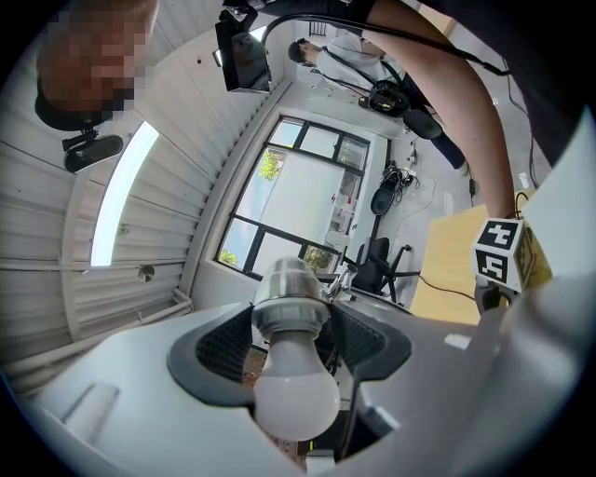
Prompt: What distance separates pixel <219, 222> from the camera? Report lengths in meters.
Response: ~2.301 meters

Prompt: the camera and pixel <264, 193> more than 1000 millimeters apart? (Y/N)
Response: Y

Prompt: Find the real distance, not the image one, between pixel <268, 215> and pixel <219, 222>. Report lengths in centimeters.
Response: ~89.8 centimeters

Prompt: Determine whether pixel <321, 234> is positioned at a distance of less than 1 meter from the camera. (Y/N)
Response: N

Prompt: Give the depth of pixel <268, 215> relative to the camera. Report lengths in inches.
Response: ~101.1 inches

